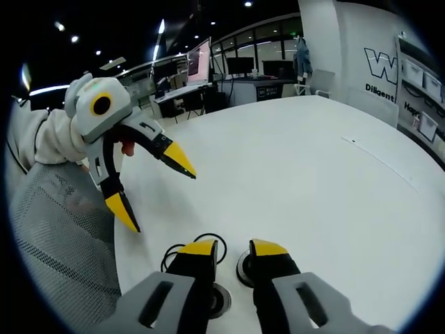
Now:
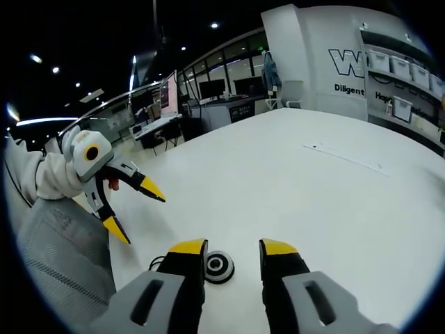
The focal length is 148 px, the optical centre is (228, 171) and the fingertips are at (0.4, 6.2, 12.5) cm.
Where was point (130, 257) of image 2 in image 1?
[138, 243]
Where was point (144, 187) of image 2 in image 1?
[168, 156]
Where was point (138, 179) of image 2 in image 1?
[161, 144]
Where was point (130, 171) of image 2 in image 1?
[151, 133]
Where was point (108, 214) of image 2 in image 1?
[114, 190]
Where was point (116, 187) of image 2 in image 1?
[130, 152]
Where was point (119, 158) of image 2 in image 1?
[138, 115]
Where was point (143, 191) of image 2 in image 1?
[166, 161]
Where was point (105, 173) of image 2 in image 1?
[118, 134]
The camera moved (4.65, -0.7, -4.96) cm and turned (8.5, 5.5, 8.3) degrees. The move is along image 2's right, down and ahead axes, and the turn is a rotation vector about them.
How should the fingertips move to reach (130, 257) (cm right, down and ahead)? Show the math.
In image 1: (138, 243)
Lens distortion: too large to triangulate
Estimated depth ≈ 18.5 cm
Right of the camera ≈ -17.5 cm
Down from the camera ≈ 15.2 cm
Offset = (right, down, depth) − fingertips = (-17.5, 15.2, 18.5) − (0.4, 6.2, 12.5) = (-17.9, 9.0, 6.0) cm
Would closing now pinch that exact spot? no
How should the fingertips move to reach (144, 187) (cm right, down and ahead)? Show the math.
In image 1: (168, 156)
Lens distortion: too large to triangulate
Estimated depth ≈ 20.2 cm
Right of the camera ≈ -13.1 cm
Down from the camera ≈ 2.5 cm
Offset = (right, down, depth) − fingertips = (-13.1, 2.5, 20.2) − (0.4, 6.2, 12.5) = (-13.5, -3.7, 7.7) cm
Would closing now pinch that exact spot? no
